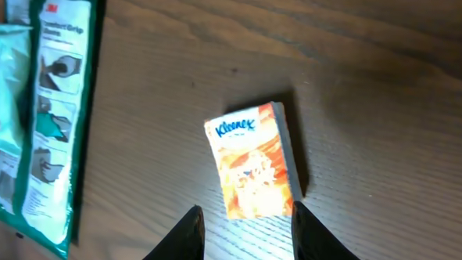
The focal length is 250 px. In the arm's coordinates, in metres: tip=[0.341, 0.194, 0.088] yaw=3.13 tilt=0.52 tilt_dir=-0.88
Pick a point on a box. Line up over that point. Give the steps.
Box: pixel (252, 161)
Spot straight below the gripper: (280, 185)
Offset right in the image: about -0.018 m
Offset up in the image: about 0.014 m
Image right, in the arm's axes = (cos(yaw), sin(yaw)) = (cos(3.13), sin(3.13)) = (-1.000, 0.012)
Image up, in the arm's axes = (-sin(yaw), cos(yaw)) = (-0.012, -1.000)
Move = offset right * image right + offset up * image up = -0.018 * (-1.000, 0.012) + 0.014 * (-0.012, -1.000) = (0.018, -0.014) m
Goal = tip + move = (0.341, 0.194) + (0.018, -0.014) = (0.359, 0.180) m
Distance to move = sqrt(0.018^2 + (-0.014)^2) = 0.023 m
Lined up before the move (within 0.02 m)? 0.023 >= 0.02, so no
